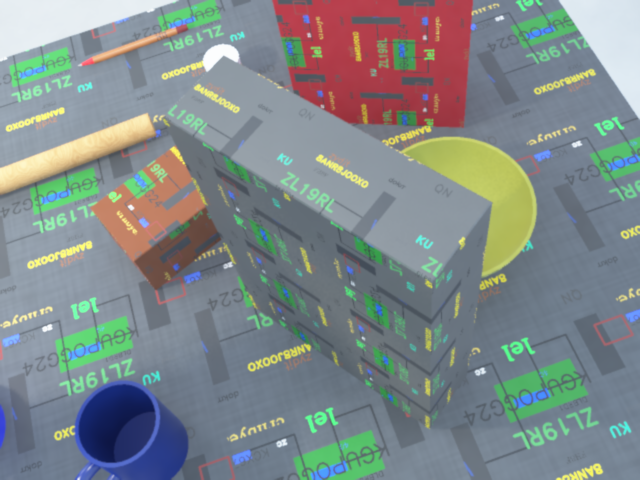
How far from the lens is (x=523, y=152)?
74.6 centimetres

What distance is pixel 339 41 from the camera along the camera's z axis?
680 millimetres

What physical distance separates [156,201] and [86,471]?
23.7 cm

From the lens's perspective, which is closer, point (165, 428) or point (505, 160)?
point (165, 428)

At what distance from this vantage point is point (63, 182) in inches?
31.24

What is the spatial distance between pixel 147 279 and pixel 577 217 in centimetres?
39.1

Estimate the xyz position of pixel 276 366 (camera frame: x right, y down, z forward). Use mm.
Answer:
(-37, 109, 674)

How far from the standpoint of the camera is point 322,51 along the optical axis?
0.695 metres

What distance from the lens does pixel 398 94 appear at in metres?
0.734

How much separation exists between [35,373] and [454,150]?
1.398 ft

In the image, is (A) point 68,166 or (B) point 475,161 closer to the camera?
(B) point 475,161

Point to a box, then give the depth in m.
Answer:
[338, 234], 0.418 m

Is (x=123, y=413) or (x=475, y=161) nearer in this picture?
(x=123, y=413)

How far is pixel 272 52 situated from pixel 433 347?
471mm

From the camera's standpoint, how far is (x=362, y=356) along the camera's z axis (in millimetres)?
589

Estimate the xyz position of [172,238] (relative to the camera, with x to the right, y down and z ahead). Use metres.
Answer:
(-0.129, -0.001, 0.684)

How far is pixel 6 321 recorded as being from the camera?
726mm

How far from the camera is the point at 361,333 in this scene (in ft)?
1.776
